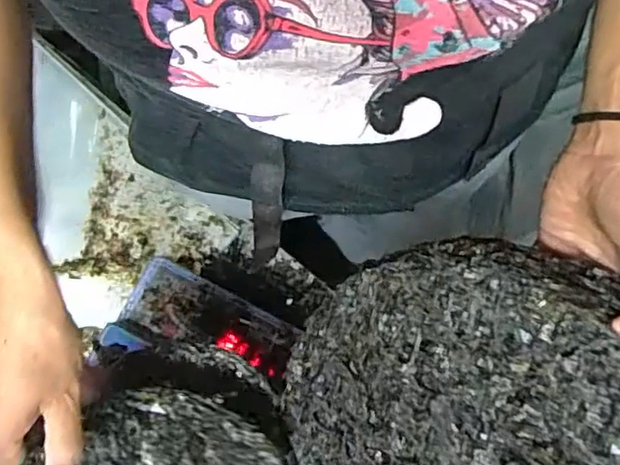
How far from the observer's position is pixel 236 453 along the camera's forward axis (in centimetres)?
41.6

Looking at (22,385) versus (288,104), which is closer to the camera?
(288,104)

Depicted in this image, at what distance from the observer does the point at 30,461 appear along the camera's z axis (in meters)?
0.36

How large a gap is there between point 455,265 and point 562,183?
8.7 centimetres

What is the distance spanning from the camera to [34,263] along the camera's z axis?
0.32m

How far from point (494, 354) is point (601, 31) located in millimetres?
191

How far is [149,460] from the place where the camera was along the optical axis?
0.39 m

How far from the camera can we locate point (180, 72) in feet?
0.83

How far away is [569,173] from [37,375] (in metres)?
0.32

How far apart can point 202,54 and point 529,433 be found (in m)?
0.25

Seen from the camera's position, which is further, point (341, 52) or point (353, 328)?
point (353, 328)

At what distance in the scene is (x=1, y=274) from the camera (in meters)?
0.32

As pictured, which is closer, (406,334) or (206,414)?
(406,334)

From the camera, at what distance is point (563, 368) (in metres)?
0.32

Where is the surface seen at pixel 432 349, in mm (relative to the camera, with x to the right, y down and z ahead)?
(64, 63, 355)

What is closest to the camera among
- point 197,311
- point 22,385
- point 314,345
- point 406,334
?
point 22,385

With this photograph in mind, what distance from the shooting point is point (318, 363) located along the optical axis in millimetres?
401

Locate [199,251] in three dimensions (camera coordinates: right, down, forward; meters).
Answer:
(-0.140, 0.022, 0.734)

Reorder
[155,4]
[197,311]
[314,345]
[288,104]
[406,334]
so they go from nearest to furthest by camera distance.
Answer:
[155,4] → [288,104] → [406,334] → [314,345] → [197,311]

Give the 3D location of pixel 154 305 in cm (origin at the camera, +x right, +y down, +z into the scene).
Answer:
(-17.5, 8.1, 65.9)

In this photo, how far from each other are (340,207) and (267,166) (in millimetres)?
78

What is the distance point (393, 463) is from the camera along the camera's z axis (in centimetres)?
37.3

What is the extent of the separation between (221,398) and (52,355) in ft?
0.43
